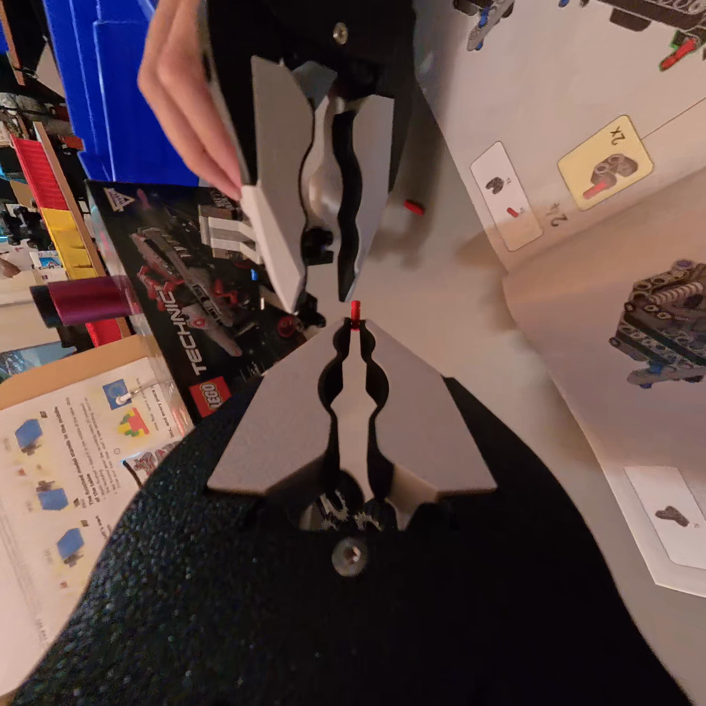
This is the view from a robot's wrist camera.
Distance of the open instruction booklet near (573, 198) from the lens in cm? Leave out the unit. -> 13.6
Does the surface at (469, 488) lie farther from the camera than the surface at (429, 279)? -> nope
The printed sheet near (57, 477) is further than the small red pin near (355, 312) by how much in cm? Leave out the unit. -> 18.5
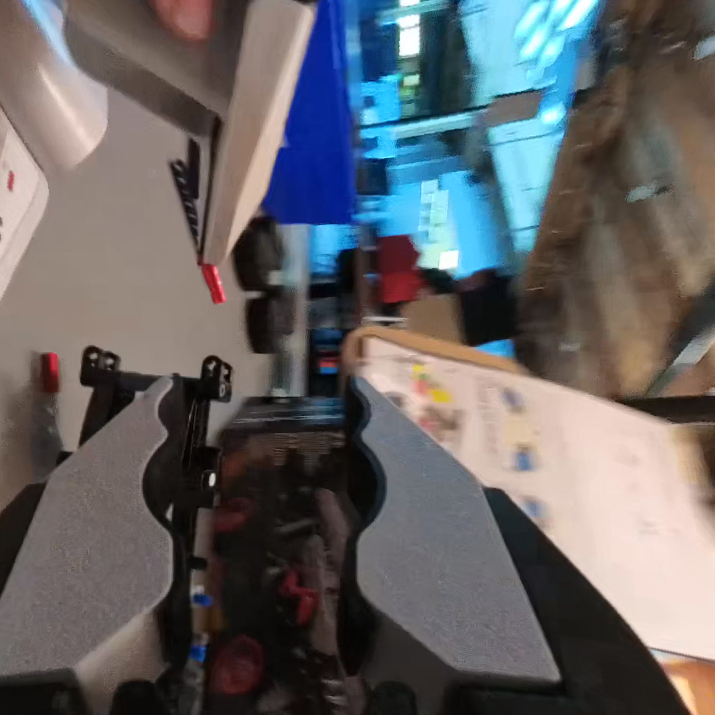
Distance of the red pin near (212, 283) from the lens in cm? Leave out the unit. -> 15.5
Does the surface at (414, 566) lie farther from the camera than the surface at (242, 542)? -> nope
The surface at (298, 243) is further than the surface at (178, 630) by how much in cm? Leave out the unit. -> 79.6
